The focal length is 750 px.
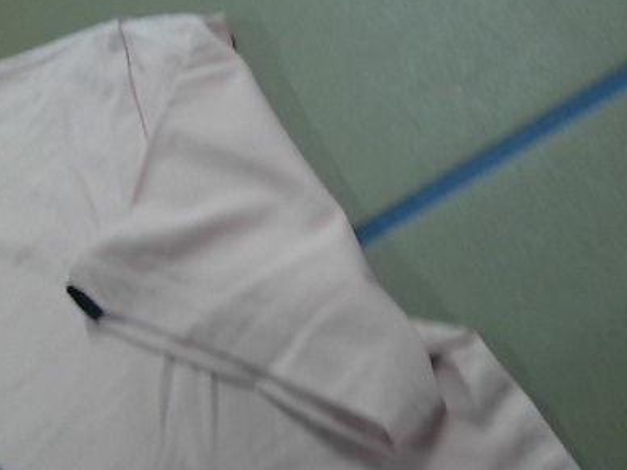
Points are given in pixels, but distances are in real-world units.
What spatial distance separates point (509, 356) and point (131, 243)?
17.7 centimetres

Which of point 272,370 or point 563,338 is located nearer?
point 563,338

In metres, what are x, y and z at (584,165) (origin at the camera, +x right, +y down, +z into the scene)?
(0.104, -0.027, 0.284)

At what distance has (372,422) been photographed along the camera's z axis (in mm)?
272

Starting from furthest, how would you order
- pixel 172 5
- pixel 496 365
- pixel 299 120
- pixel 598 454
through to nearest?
pixel 172 5 > pixel 299 120 > pixel 496 365 > pixel 598 454

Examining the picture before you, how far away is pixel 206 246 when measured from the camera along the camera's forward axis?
0.328 m

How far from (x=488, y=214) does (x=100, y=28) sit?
9.52 inches

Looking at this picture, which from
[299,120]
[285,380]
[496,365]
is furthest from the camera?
[299,120]

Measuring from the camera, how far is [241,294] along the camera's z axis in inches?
12.29

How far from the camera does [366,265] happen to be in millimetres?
290

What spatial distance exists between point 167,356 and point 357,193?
0.344 ft

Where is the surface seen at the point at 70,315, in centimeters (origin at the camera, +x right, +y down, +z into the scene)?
(-10.9, 3.6, 34.1)

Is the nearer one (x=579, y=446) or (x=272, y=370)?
(x=579, y=446)

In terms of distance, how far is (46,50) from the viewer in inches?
16.55

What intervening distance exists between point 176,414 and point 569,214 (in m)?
0.173

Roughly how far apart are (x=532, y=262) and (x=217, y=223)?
0.136 m

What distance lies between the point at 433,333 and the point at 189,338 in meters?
0.103

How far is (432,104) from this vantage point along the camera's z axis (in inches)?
12.57

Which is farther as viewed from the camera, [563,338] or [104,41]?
[104,41]

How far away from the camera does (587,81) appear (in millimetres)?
298

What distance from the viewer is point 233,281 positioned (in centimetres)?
31.6

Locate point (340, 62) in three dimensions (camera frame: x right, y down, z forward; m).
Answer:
(0.012, -0.079, 0.346)

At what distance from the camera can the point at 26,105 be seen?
1.342 ft
